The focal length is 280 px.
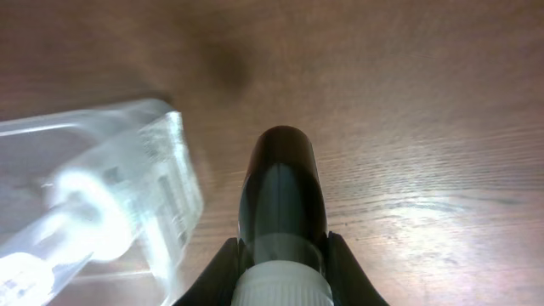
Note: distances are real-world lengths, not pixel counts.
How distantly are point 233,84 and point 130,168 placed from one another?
0.101 m

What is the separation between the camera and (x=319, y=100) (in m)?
0.217

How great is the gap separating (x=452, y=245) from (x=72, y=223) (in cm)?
30.2

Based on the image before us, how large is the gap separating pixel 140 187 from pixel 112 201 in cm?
1.8

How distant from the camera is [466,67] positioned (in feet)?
0.658

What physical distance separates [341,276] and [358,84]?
0.170 meters

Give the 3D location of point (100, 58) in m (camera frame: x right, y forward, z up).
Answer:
(-0.134, 0.216, 0.074)

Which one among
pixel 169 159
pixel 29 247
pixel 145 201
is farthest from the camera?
pixel 169 159

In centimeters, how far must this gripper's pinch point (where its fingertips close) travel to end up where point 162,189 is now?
11.2

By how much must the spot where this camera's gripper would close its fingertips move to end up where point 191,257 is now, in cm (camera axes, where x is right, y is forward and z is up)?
(-8.0, 19.0, -7.4)

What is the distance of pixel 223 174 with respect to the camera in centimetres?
24.7

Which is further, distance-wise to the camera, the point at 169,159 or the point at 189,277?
the point at 189,277

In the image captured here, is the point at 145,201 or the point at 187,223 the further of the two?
the point at 187,223

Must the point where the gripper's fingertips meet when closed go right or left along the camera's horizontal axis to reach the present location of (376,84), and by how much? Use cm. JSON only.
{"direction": "right", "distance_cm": 8.1}

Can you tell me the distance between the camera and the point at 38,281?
0.128 meters

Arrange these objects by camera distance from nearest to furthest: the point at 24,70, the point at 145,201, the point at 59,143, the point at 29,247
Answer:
1. the point at 29,247
2. the point at 145,201
3. the point at 24,70
4. the point at 59,143

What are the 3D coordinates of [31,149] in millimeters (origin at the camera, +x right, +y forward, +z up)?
(-219, 252, 3)

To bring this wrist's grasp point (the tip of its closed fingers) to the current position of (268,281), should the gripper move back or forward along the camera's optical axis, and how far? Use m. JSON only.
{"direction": "back", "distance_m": 0.026}

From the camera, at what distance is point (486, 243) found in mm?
254

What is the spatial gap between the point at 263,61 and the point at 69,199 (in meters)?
0.153

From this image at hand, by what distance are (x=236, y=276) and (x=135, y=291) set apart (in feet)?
0.977

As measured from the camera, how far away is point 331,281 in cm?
7.9

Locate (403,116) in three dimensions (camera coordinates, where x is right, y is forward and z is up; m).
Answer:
(0.106, 0.217, 0.028)

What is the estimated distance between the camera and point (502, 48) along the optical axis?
195 mm

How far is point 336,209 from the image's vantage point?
25.2cm

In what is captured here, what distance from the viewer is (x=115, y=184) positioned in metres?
0.148

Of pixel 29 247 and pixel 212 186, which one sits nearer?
pixel 29 247
